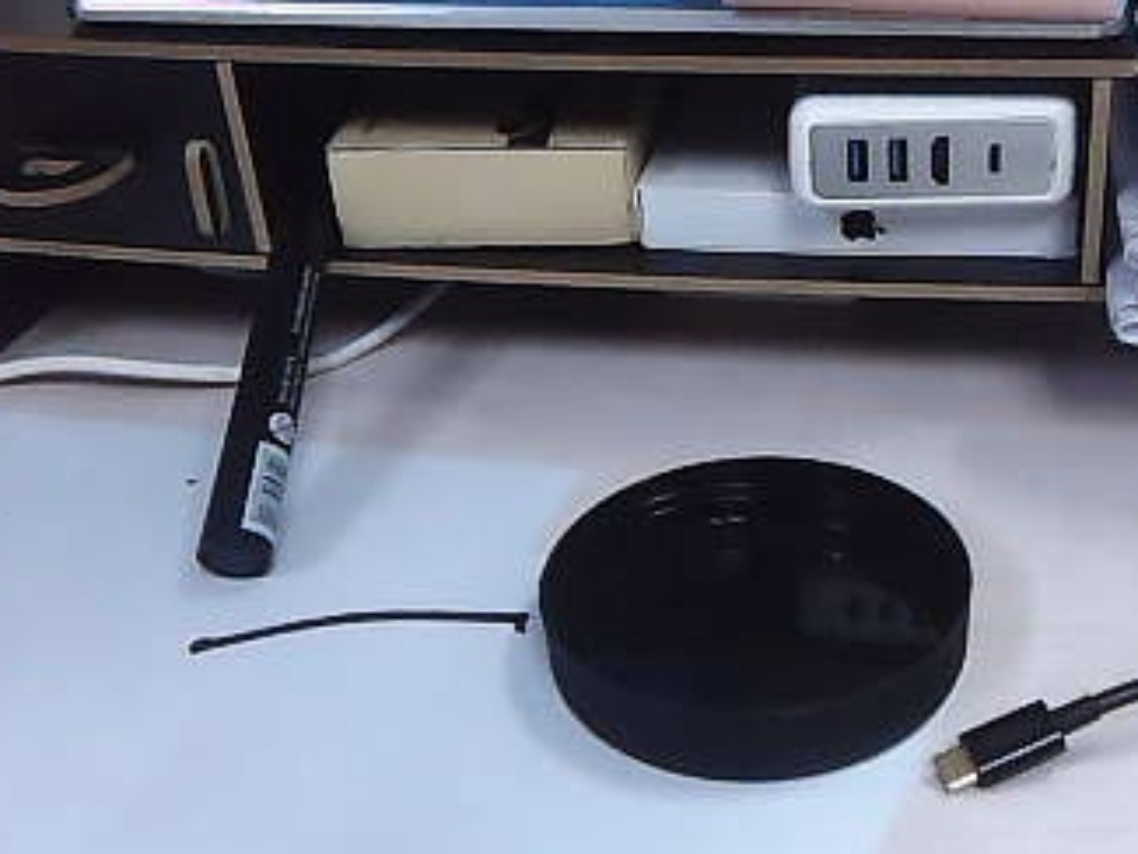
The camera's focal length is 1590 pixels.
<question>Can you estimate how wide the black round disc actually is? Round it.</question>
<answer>10 centimeters</answer>
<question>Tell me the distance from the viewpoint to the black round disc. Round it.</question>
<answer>37 centimeters</answer>
